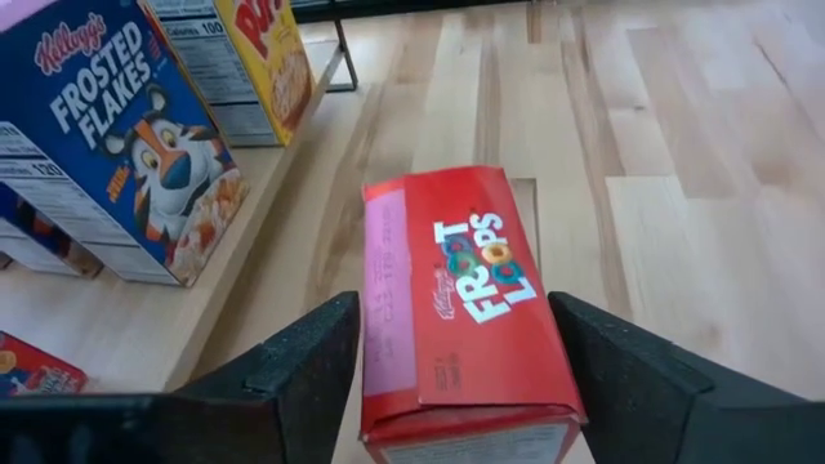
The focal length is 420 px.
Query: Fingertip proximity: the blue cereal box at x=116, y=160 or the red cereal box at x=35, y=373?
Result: The blue cereal box.
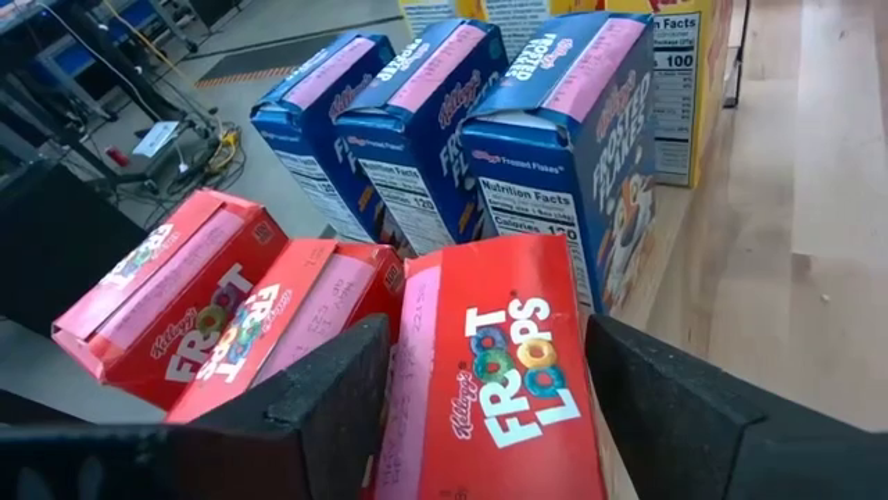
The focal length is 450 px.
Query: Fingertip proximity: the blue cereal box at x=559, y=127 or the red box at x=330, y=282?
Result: The red box.
